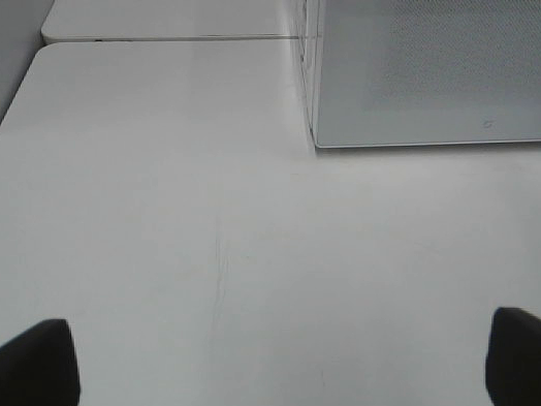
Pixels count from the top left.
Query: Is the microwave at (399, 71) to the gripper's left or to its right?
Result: right
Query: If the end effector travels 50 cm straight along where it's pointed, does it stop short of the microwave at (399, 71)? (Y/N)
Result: N
